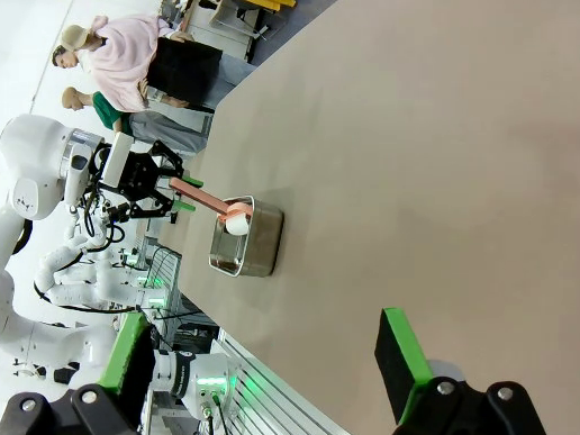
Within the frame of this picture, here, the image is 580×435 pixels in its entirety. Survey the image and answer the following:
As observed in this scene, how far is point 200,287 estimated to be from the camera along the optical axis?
0.95m

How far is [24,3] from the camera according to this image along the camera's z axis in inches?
143.32

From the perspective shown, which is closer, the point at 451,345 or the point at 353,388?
the point at 451,345

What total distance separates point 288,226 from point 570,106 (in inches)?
17.01

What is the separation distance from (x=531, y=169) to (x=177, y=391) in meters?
1.02

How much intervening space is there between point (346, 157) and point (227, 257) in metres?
0.34

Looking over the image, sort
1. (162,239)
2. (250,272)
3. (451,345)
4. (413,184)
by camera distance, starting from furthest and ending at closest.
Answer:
(162,239), (250,272), (413,184), (451,345)

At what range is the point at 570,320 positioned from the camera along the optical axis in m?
0.21

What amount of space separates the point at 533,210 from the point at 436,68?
0.640ft

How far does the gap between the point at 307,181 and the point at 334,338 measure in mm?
238

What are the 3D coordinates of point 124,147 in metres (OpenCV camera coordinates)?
(-0.229, -0.097, 0.529)

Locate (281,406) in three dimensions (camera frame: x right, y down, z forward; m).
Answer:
(-0.015, 0.392, 0.787)

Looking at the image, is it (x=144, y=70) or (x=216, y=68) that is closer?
(x=144, y=70)

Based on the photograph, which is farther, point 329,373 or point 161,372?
point 161,372

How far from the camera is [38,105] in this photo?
148.38 inches

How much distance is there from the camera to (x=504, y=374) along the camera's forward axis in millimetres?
249

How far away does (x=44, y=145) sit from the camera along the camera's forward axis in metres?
0.55

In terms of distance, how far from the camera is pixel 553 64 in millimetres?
257

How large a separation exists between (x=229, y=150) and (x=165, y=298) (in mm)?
1450

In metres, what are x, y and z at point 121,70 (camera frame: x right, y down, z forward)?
(-0.873, -0.771, 1.915)

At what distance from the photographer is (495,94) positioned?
0.31 meters

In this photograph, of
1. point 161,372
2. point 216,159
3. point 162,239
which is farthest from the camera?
point 162,239

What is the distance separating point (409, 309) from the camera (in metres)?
0.35
